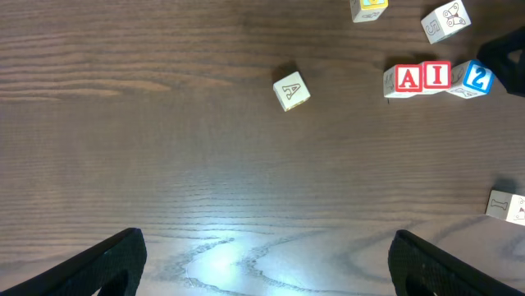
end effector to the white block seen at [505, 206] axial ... 160 millimetres.
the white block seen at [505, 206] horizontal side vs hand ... Right.
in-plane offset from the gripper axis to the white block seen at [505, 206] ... 262 millimetres to the right; 111 millimetres down.
